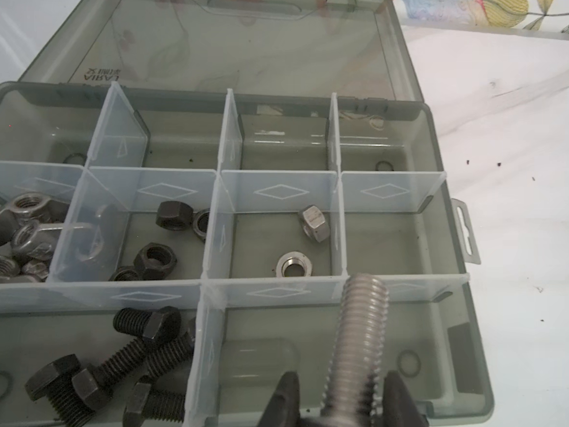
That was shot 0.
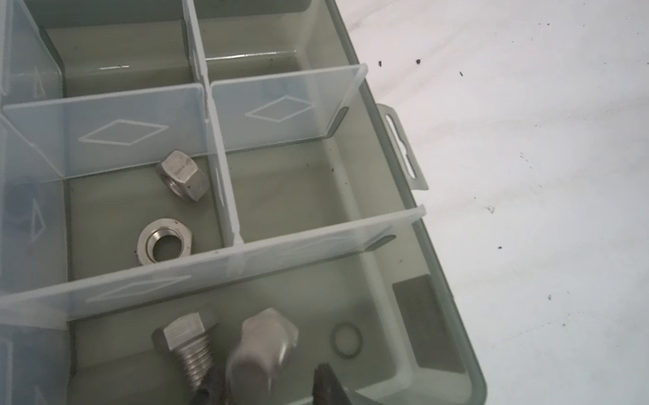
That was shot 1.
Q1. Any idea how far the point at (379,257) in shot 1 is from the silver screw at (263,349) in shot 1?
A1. 78 mm.

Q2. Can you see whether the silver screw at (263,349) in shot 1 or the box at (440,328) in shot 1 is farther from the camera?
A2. The box.

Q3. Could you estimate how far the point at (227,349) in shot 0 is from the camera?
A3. 216 mm.

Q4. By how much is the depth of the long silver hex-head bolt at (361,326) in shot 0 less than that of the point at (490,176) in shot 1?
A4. 135 mm.

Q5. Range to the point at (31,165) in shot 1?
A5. 112 mm.

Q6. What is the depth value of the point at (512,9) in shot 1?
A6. 300 mm.

